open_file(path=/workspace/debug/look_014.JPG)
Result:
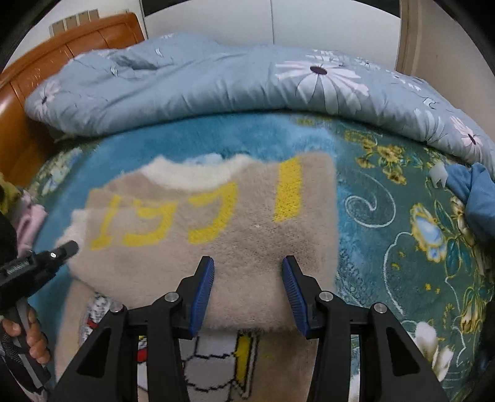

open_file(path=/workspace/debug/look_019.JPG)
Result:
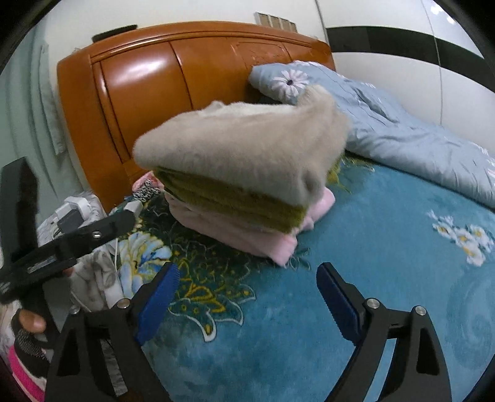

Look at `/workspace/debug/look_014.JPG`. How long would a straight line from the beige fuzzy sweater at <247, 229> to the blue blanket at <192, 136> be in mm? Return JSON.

{"estimate_mm": 245}

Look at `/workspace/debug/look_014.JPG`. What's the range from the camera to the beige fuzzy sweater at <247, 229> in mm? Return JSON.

{"estimate_mm": 146}

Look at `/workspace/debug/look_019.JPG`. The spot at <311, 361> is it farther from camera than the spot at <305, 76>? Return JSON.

{"estimate": false}

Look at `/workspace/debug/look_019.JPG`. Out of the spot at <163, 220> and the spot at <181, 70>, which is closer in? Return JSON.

{"estimate": "spot at <163, 220>"}

